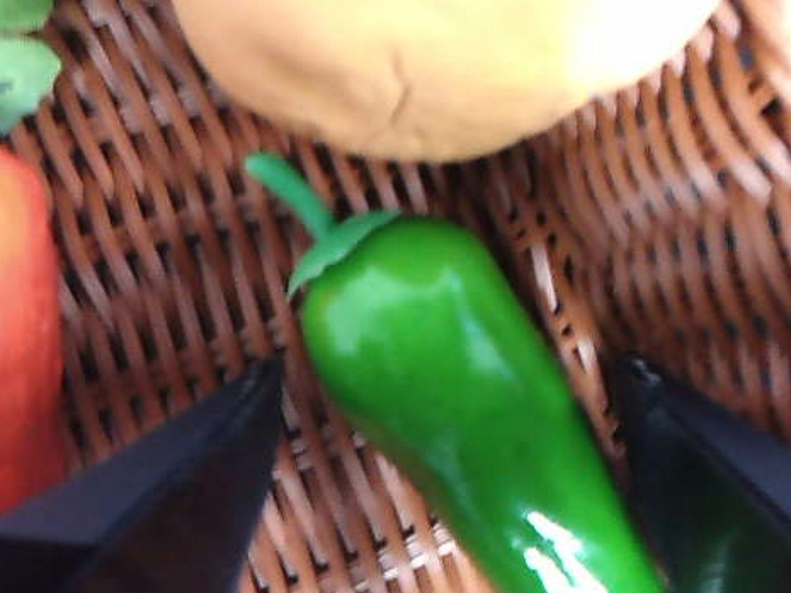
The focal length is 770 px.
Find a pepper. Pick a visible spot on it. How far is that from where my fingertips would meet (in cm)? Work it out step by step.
Where the fingertips would meet: pixel (451, 381), depth ≈ 13.3 cm
Pepper: pixel (465, 418), depth ≈ 11.4 cm
Forward = object depth - fingertip depth = 11.4 - 13.3 = -1.9 cm
Right of the fingertips ≈ 0.2 cm
Down from the fingertips ≈ 0.2 cm
Distance = √(forward² + right² + down²) = √((-1.9)² + 0.2² + 0.2²) = 1.9 cm
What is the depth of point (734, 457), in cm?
9.3
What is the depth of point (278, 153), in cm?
14.6
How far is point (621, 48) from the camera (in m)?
0.086
